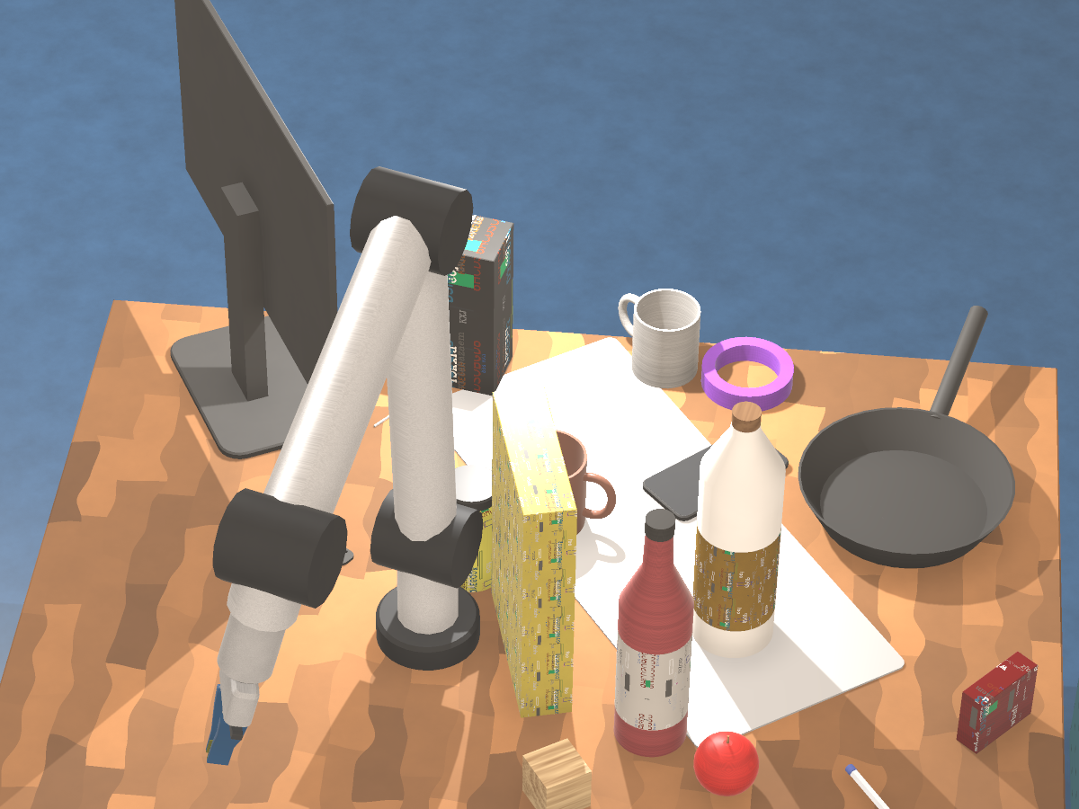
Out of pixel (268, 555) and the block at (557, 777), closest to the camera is pixel (268, 555).
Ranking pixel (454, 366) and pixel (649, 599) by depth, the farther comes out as pixel (454, 366).
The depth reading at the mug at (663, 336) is 4.04 meters.
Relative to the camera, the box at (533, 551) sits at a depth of 3.54 meters.
